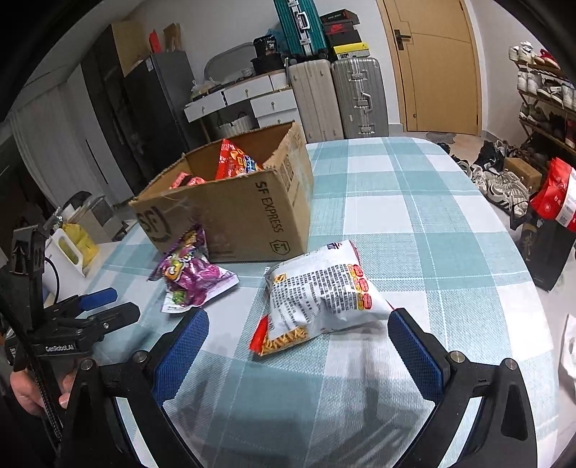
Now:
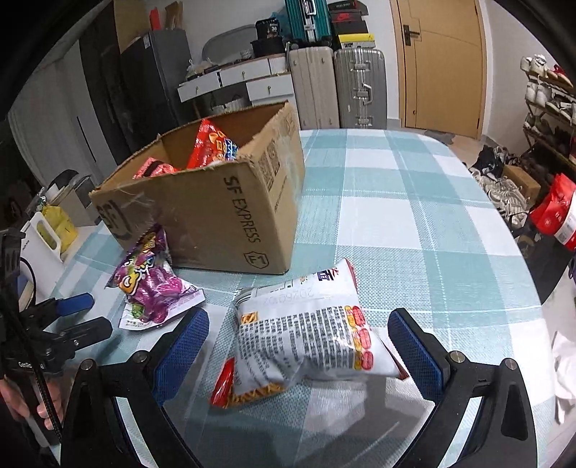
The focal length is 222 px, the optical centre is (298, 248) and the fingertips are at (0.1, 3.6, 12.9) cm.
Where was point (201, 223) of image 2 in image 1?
[235, 219]
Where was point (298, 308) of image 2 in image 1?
[314, 267]
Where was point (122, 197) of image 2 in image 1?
[165, 204]
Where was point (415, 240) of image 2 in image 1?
[408, 226]
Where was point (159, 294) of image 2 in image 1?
[200, 278]
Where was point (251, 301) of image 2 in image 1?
[280, 268]
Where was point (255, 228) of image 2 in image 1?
[278, 220]
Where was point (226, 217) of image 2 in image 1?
[256, 213]
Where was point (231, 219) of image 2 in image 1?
[260, 215]
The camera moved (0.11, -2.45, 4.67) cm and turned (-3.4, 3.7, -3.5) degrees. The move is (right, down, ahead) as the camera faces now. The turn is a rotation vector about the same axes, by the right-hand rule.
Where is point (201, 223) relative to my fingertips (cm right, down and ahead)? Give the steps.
Same point in image 1: (235, 219)
Lens distortion: too large to triangulate
Estimated depth ≈ 15.1 cm
Right of the camera ≈ -7.2 cm
Down from the camera ≈ -1.9 cm
From the fingertips = (right, down, depth) - fingertips = (-7.2, -1.9, 15.1) - (0.1, 3.6, 12.9) = (-7.3, -5.5, 2.2) cm
Between the fingers? no
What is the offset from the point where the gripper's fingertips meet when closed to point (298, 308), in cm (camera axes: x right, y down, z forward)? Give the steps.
Same point in image 1: (314, 267)
Lens distortion: small
With the camera's turn undone = (314, 267) rotated by (3.4, -3.7, 3.5) degrees = (299, 254)
Disparity in y = 254 - 308 = -54 px
Pixels from centre = 254 - 248 = 6 px
Depth = (focal length × move down - pixels from centre × move ahead) / disparity = (222 × (-2.45) - 6 × 4.67) / (-54) = (-543.9 - 28.02) / (-54) = -571.92 / (-54) = 10.6 cm
Right of the camera = (x - centre x) × depth / focal length = (298 - 298) × 10.6 / 222 = 0.0 cm
Down from the camera = (y - centre y) × depth / focal length = (308 - 248) × 10.6 / 222 = 2.9 cm
From the fingertips = (right, down, depth) - fingertips = (0.0, 2.9, 10.6) - (0.1, 3.6, 12.9) = (-0.1, -0.7, -2.3) cm
Between the fingers? maybe
